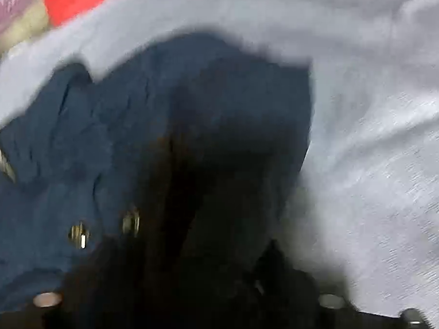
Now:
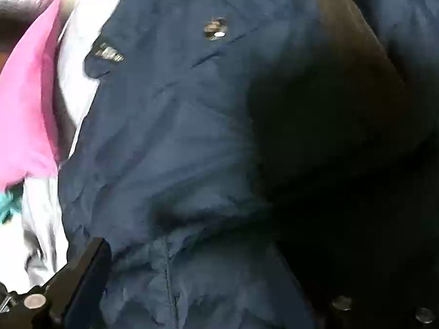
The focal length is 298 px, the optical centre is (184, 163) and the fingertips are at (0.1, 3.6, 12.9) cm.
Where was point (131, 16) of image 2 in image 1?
[30, 128]
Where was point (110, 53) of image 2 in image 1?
[2, 160]
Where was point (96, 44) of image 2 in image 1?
out of view
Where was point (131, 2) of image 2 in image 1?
[38, 118]
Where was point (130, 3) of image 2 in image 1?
[37, 119]
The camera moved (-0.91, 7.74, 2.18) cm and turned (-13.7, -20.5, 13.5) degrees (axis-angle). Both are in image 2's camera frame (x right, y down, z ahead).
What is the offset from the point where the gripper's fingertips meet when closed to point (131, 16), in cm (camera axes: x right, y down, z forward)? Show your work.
Same point in image 1: (30, 128)
Lens distortion: too large to triangulate
Depth: about 27.4 cm
Right of the camera: about -5.5 cm
Down from the camera: about -14.9 cm
From the fingertips = (right, down, depth) - fingertips = (-5.5, -14.9, 27.4) - (0.1, 3.6, 12.9) = (-5.6, -18.5, 14.5) cm
Between the fingers? no
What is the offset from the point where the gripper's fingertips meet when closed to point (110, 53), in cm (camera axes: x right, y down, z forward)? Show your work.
Same point in image 1: (2, 160)
Lens distortion: too large to triangulate
Depth: about 29.2 cm
Right of the camera: about -7.9 cm
Down from the camera: about -11.6 cm
From the fingertips = (right, down, depth) - fingertips = (-7.9, -11.6, 29.2) - (0.1, 3.6, 12.9) = (-8.0, -15.2, 16.3) cm
Between the fingers? no
